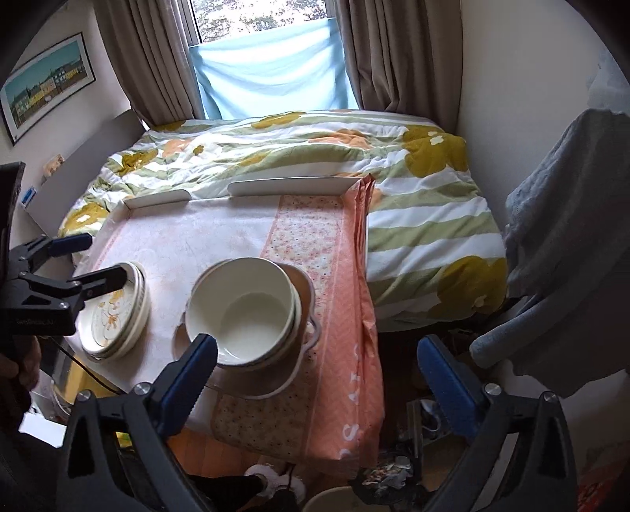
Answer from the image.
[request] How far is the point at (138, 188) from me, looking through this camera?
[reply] ~35.8 in
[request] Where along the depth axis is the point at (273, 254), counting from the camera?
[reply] ~13.9 in
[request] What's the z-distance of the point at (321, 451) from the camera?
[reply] ~7.7 in
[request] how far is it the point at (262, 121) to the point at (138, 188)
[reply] ~28.4 in
